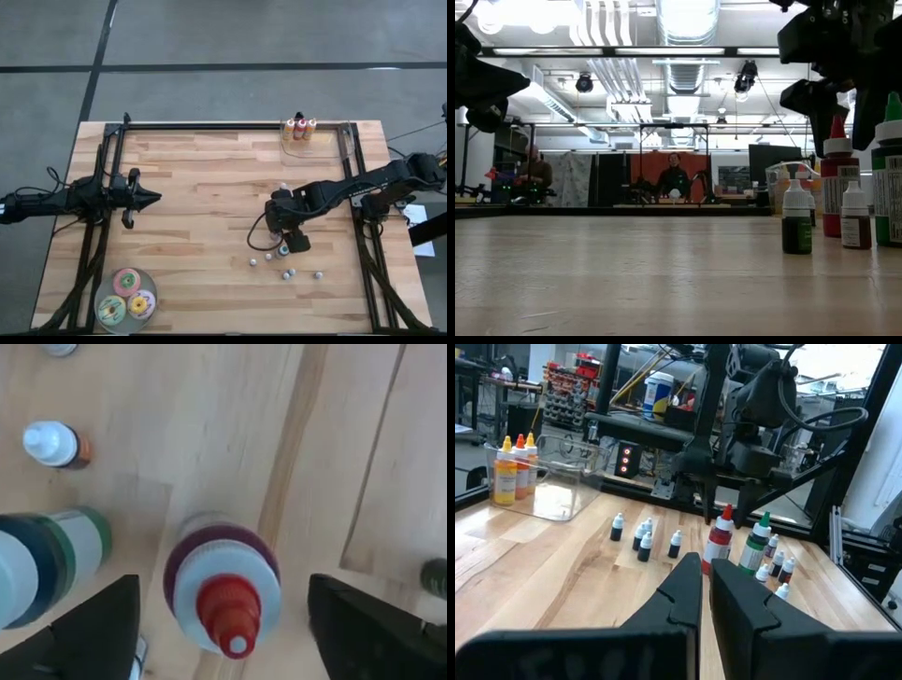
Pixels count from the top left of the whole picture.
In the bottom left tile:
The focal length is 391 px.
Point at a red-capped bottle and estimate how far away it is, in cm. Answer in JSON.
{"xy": [220, 590], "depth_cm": 8.7}
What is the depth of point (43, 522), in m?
0.125
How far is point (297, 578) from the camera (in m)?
0.191
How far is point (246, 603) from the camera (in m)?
0.082
